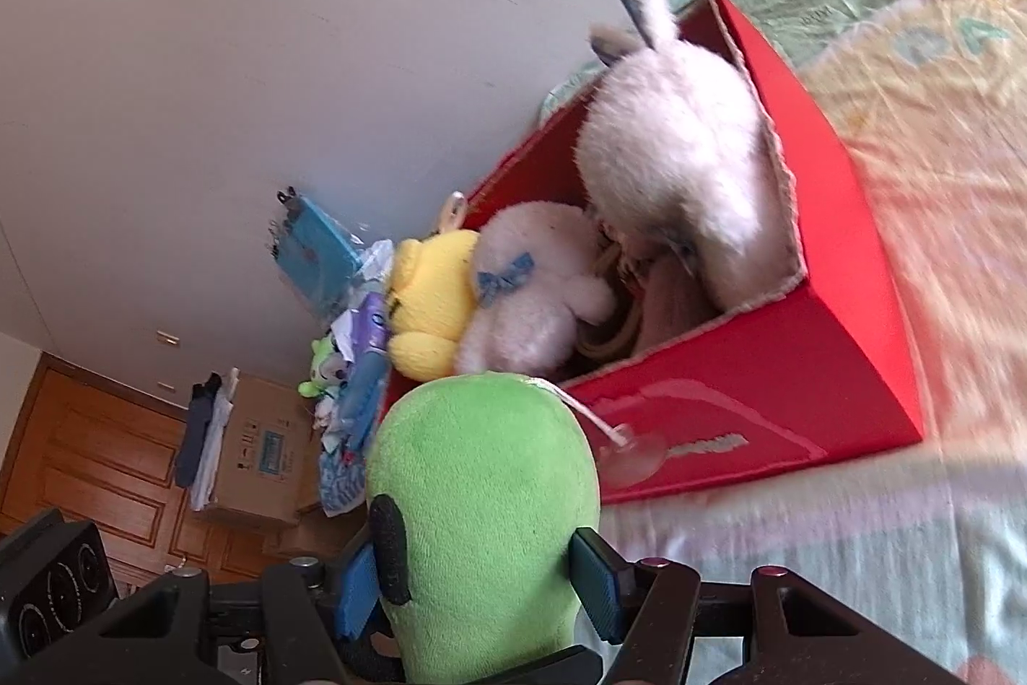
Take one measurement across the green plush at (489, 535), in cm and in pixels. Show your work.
Actual size ≈ 7.9 cm
Edges: (463, 376), (511, 666)
Size in pixels = √((511 − 463)² + (666 − 376)²) = 294 px
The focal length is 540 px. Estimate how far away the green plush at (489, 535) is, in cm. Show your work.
Depth = focal length × actual size / size in pixels = 540 × 7.9 / 294 = 14.5 cm
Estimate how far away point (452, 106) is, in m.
0.72
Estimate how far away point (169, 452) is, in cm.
230.2
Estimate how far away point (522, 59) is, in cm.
62.5
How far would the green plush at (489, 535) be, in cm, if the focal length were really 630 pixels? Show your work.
Depth = focal length × actual size / size in pixels = 630 × 7.9 / 294 = 16.9 cm
